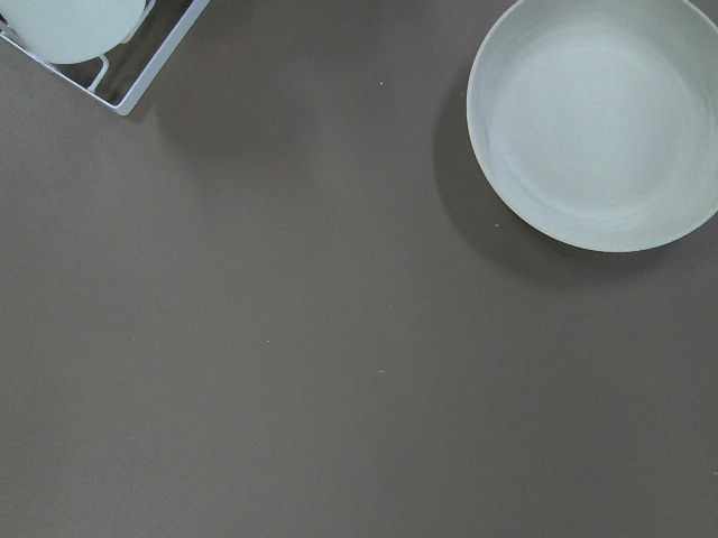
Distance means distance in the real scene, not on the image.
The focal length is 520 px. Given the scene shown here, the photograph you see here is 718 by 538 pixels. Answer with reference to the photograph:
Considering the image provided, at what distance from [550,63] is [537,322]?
19.1 centimetres

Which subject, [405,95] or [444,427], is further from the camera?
[405,95]

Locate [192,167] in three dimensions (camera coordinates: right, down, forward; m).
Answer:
(-0.120, -0.075, 0.374)

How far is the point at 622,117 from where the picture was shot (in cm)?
38.1

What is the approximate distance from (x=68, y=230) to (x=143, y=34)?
152 millimetres

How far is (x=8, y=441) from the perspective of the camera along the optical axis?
35.3 cm

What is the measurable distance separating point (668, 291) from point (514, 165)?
5.55 inches

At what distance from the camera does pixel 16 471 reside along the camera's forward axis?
1.150ft

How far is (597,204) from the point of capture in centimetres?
37.4

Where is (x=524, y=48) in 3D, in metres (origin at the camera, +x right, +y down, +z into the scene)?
(0.121, -0.164, 0.383)

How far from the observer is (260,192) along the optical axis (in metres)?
0.37

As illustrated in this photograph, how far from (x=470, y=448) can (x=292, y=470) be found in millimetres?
122

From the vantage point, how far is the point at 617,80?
384 mm

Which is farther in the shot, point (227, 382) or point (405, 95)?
point (405, 95)

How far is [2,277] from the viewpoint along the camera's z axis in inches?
14.33

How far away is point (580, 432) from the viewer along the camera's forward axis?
35.8 cm

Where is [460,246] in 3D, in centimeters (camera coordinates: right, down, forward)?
(7.2, -1.9, 37.1)

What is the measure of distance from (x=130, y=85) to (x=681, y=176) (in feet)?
1.32

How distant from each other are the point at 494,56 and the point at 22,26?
0.29 m

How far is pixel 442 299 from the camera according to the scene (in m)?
0.37
